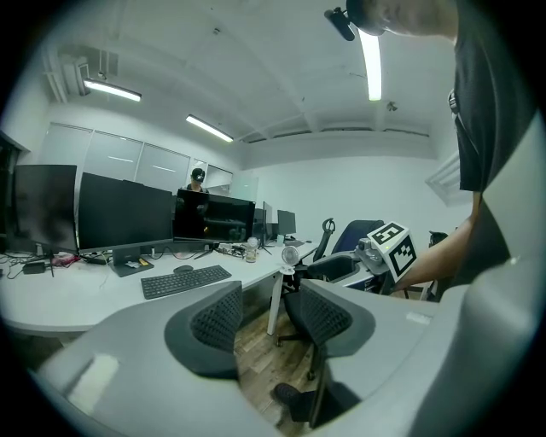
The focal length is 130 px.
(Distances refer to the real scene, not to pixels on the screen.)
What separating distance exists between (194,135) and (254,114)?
1689mm

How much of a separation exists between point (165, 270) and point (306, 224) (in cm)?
272.3

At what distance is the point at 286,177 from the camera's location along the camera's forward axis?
130.14 inches

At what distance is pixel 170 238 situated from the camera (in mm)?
689

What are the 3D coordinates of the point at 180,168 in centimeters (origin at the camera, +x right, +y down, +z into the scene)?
(-232.8, -123.4, 269.6)

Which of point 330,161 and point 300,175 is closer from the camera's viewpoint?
point 330,161

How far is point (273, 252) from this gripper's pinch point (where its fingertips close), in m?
1.178

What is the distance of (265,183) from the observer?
11.869ft

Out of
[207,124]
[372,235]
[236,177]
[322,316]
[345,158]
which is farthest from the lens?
[236,177]

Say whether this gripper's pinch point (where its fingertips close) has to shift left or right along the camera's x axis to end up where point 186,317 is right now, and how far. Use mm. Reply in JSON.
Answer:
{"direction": "left", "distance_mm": 60}

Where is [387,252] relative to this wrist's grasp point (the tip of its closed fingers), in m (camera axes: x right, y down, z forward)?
(0.165, -0.001, 0.043)

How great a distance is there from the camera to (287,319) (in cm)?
118.3

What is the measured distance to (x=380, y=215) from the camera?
2128 mm

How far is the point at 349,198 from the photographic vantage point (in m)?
2.474

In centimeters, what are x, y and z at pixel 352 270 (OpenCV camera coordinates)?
(15.6, 10.5, 22.0)

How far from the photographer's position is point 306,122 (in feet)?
8.828

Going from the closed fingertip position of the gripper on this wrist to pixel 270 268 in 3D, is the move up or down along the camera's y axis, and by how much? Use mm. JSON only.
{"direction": "down", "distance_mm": 293}

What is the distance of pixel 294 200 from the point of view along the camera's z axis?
10.233 ft

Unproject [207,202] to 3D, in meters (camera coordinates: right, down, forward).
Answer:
(-0.475, -0.109, 0.867)

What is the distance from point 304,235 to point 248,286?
2.439 metres

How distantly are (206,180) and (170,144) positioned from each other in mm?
1348

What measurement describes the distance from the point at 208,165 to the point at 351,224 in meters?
3.777

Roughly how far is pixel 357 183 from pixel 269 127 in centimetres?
288.3

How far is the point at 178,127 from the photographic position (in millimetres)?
2404

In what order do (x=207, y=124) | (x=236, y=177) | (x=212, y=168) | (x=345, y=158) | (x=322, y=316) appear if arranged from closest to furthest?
1. (x=322, y=316)
2. (x=207, y=124)
3. (x=345, y=158)
4. (x=212, y=168)
5. (x=236, y=177)

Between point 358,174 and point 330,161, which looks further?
point 330,161

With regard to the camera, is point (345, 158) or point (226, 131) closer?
point (345, 158)
